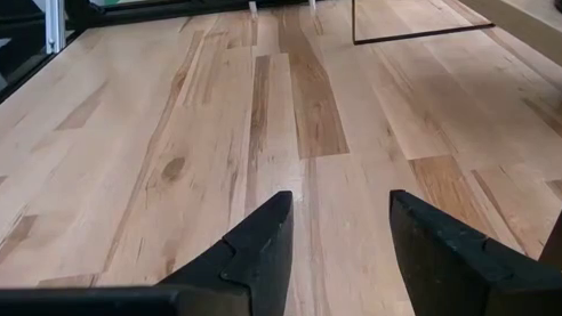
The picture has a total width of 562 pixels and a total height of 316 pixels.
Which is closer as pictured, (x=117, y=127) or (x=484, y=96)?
(x=484, y=96)

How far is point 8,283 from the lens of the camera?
0.865ft

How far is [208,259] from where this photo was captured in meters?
0.07

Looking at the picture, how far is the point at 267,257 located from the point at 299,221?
0.20 metres

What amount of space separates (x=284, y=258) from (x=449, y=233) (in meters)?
0.04

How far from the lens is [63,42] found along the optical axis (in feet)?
2.08

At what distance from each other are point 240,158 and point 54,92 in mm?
309

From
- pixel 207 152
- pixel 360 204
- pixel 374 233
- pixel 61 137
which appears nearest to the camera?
pixel 374 233

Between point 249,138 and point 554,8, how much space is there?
261mm

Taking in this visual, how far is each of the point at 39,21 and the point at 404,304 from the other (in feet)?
2.54

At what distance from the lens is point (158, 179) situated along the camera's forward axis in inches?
12.87

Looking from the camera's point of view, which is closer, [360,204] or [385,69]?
[360,204]

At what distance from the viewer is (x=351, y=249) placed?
243 mm

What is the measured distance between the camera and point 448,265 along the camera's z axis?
6.9cm

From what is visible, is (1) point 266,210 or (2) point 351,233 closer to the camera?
(1) point 266,210

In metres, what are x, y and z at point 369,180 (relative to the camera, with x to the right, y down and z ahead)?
(0.070, 0.018, 0.290)

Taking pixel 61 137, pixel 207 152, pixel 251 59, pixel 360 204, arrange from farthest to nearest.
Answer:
pixel 251 59, pixel 61 137, pixel 207 152, pixel 360 204

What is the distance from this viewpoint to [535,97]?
34.5 centimetres

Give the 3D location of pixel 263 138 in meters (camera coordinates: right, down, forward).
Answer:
(-0.016, -0.019, 0.352)

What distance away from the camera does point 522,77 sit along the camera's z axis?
0.38 meters

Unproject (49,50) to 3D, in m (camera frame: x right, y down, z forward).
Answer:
(-0.372, -0.174, 0.620)

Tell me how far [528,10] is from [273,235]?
142 mm

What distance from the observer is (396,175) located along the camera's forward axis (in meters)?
0.29
